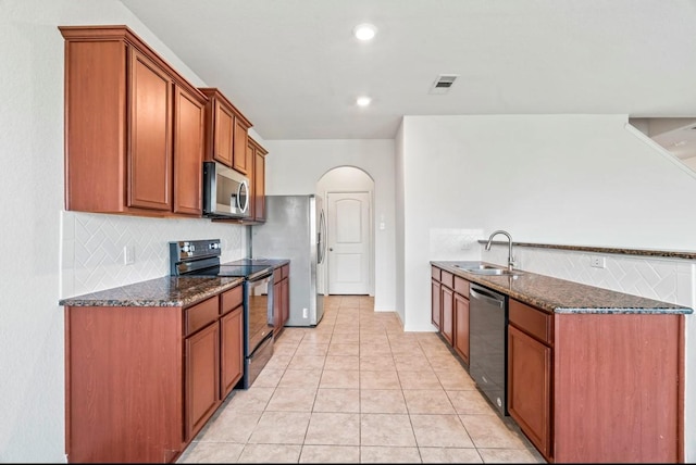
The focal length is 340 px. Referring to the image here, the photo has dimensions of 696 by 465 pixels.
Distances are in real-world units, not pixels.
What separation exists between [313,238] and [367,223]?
7.51 ft

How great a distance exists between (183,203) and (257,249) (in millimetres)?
2087

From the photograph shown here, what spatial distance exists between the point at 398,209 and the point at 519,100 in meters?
1.84

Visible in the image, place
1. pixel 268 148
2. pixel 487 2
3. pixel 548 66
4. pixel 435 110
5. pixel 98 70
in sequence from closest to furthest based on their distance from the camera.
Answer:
pixel 98 70
pixel 487 2
pixel 548 66
pixel 435 110
pixel 268 148

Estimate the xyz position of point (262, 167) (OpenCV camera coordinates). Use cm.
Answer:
(-105, -80, 417)

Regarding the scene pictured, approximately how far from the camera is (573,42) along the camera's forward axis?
2494mm

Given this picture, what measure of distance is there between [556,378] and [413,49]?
2337 millimetres

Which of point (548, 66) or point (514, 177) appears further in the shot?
point (514, 177)

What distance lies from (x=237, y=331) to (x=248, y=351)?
249 mm

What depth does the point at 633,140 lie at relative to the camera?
13.0ft

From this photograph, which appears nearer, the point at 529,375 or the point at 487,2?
the point at 529,375

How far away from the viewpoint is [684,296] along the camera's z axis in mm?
1500

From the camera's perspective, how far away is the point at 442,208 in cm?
402

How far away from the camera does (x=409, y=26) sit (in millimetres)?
2283

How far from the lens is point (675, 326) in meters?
1.48

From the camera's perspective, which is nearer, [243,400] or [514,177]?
[243,400]

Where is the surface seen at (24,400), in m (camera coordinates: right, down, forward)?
(-1.42, 0.74, 1.48)

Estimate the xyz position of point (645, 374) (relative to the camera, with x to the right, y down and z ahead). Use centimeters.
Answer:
(131, 63, 149)

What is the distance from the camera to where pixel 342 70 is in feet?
9.45

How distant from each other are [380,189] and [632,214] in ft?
10.0

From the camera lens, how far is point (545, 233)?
3.98 meters

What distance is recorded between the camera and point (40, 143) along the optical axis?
1559mm

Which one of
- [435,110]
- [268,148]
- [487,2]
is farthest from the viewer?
[268,148]
